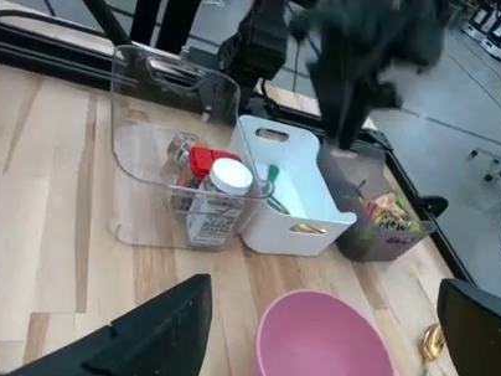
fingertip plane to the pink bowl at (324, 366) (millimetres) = 257
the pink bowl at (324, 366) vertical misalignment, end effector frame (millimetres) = down: 237
